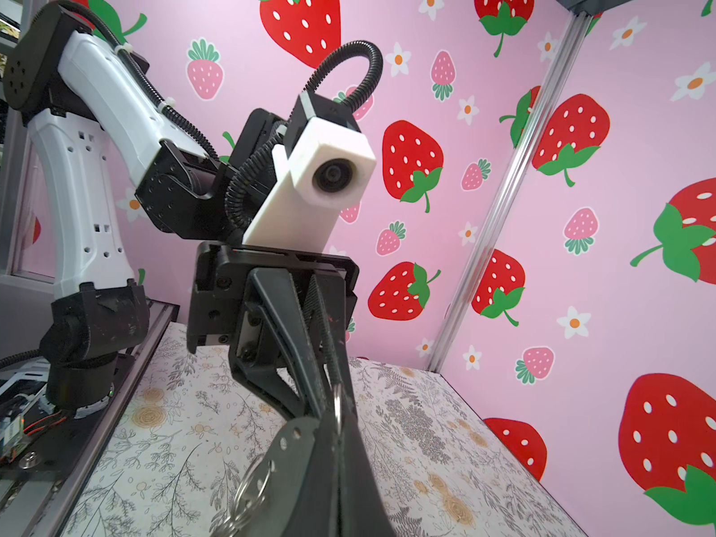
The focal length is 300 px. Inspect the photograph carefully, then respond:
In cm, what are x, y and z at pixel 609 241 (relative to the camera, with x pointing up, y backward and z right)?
(5.1, -63.3, 49.9)

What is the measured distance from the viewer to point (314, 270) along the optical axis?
0.17 metres

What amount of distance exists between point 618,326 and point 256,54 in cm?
85.2

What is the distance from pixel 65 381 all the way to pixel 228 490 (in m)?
0.22

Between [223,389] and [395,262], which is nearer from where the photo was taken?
[223,389]

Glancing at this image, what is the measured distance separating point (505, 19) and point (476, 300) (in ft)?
2.20

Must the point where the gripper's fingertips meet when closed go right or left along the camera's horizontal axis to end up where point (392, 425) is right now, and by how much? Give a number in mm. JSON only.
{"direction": "right", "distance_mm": 70}

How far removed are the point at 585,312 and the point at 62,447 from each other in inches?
33.37

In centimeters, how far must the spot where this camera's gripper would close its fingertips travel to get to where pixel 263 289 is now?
7.6

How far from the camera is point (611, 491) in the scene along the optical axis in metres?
0.54

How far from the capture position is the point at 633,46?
2.213ft

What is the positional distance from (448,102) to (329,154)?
0.75m

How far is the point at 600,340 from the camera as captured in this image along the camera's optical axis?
0.61m

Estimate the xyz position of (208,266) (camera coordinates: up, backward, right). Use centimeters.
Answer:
(0.1, -15.6, -8.0)

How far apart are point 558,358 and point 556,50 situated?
0.73m

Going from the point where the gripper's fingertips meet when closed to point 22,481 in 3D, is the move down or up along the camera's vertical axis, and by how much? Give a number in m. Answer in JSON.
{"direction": "down", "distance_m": 0.142}

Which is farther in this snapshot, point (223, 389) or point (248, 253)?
point (223, 389)

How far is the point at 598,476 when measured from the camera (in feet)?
1.83

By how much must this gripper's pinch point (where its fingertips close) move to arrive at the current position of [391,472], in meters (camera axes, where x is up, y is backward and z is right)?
(-0.243, -0.376, 0.057)

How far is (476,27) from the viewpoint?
0.73 m

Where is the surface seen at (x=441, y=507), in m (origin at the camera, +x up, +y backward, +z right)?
(-0.322, -0.450, 0.118)

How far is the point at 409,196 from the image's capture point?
2.582ft

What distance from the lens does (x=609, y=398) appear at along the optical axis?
1.882 ft

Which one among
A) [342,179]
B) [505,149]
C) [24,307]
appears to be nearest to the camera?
[342,179]

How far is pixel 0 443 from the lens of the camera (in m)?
0.27

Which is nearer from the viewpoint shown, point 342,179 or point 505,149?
point 342,179

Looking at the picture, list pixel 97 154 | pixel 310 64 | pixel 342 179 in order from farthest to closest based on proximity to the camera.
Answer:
1. pixel 310 64
2. pixel 97 154
3. pixel 342 179
